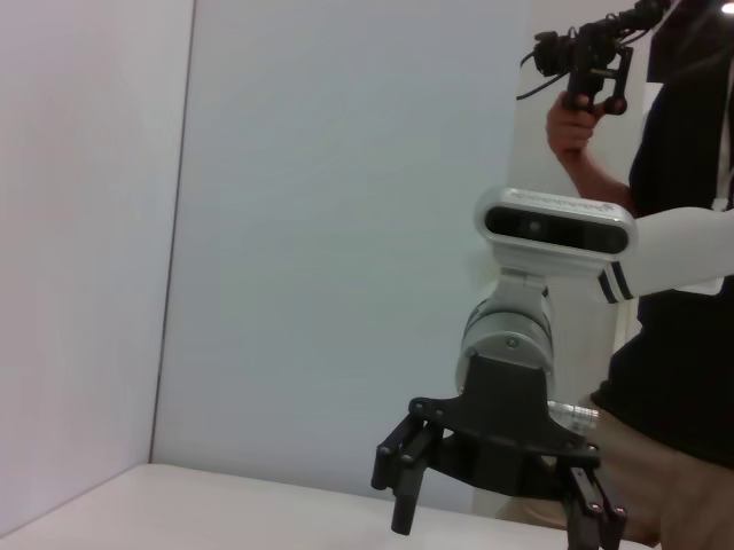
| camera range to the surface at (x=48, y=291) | 23.7 inches |
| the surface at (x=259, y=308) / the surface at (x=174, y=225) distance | 5.6 inches |
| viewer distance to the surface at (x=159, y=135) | 30.7 inches |
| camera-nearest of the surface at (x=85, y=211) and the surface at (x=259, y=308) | the surface at (x=85, y=211) |
